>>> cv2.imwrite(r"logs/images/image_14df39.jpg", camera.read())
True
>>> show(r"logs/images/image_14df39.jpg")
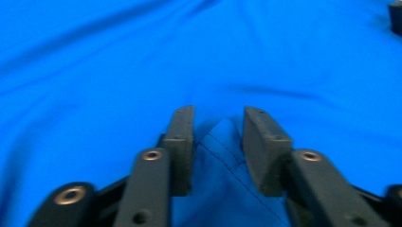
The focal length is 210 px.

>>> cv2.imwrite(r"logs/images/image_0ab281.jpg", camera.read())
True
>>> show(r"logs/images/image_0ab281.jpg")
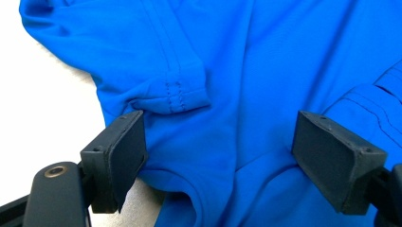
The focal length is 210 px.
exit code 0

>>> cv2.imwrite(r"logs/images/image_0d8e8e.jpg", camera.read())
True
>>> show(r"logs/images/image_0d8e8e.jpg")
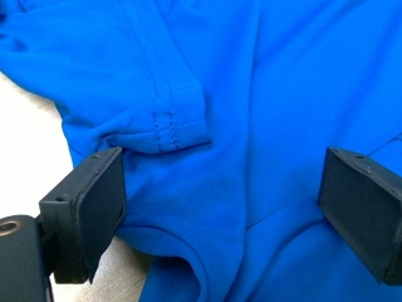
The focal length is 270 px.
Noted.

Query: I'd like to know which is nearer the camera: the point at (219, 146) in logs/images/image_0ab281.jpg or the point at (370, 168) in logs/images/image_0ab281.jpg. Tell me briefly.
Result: the point at (370, 168) in logs/images/image_0ab281.jpg
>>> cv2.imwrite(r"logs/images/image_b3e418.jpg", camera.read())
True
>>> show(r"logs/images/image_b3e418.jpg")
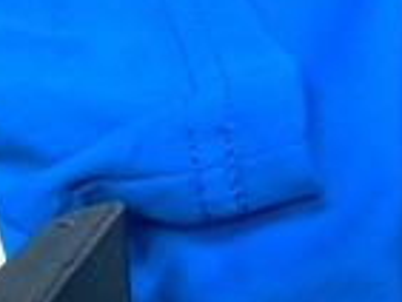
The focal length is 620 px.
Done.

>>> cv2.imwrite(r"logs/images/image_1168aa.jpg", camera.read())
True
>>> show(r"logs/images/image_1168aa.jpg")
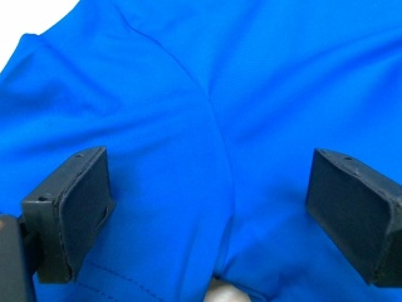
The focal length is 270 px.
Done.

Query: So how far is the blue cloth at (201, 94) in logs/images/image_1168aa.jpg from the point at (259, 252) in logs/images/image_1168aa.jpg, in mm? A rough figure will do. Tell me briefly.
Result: Just about 78mm.
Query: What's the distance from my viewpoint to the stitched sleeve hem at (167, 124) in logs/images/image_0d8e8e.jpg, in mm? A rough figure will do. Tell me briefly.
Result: Roughly 117mm from the viewpoint.
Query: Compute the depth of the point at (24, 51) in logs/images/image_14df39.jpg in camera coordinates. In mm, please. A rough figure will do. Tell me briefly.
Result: 140mm or so.
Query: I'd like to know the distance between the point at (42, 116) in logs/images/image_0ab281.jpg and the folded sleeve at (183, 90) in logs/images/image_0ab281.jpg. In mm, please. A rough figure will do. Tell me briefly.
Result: approx 94mm
